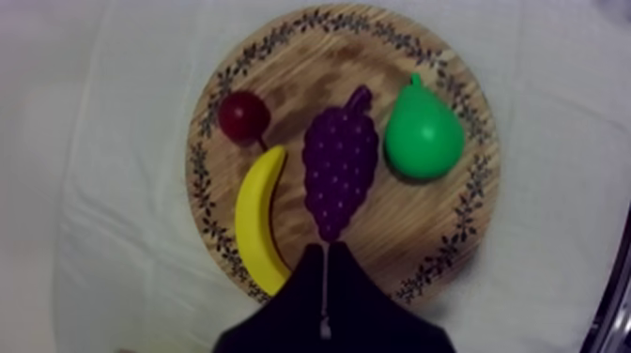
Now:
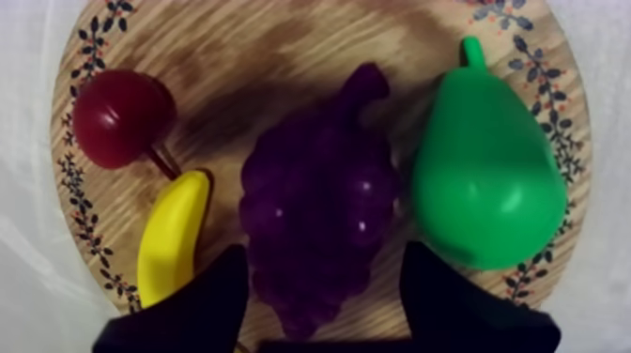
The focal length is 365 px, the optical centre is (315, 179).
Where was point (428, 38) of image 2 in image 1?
[395, 77]
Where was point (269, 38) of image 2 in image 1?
[319, 82]
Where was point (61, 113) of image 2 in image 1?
[199, 118]
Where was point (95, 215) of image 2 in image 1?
[209, 180]
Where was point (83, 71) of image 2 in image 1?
[218, 95]
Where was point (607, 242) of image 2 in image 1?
[531, 189]
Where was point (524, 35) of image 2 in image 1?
[442, 69]
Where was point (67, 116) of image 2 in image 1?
[202, 120]
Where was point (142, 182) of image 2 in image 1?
[244, 159]
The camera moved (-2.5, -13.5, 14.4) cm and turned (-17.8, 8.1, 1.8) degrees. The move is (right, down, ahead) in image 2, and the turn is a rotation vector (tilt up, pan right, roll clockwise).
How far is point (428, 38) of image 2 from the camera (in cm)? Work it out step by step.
In image 1: (395, 77)
Lens distortion: too large to triangulate
Estimated depth: about 15.6 cm
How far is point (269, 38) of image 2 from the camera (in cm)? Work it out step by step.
In image 1: (319, 82)
Lens distortion: too large to triangulate
Estimated depth: about 16.8 cm
